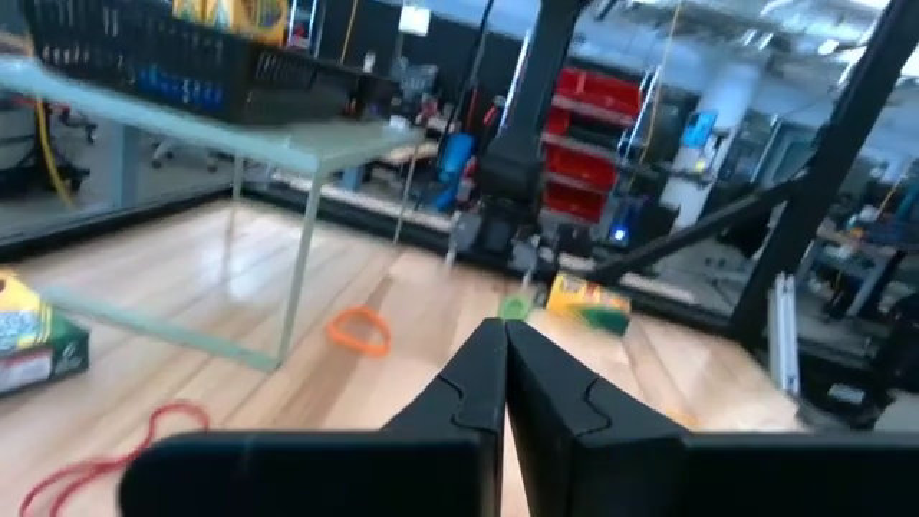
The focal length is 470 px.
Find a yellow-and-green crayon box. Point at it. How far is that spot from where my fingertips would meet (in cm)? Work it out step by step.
Where the fingertips would meet: at (506, 343), depth ≈ 11.0 cm
Yellow-and-green crayon box: at (585, 302), depth ≈ 55.1 cm
Ahead = object depth - fingertip depth = 55.1 - 11.0 = 44.1 cm
Right of the fingertips ≈ 13.4 cm
Down from the fingertips ≈ 2.8 cm
Distance = √(ahead² + right² + down²) = √(44.1² + 13.4² + 2.8²) = 46.2 cm
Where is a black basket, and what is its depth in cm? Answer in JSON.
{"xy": [117, 43], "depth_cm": 26.8}
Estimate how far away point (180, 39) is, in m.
0.259
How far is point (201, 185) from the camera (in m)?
0.578
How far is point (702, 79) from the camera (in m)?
3.616
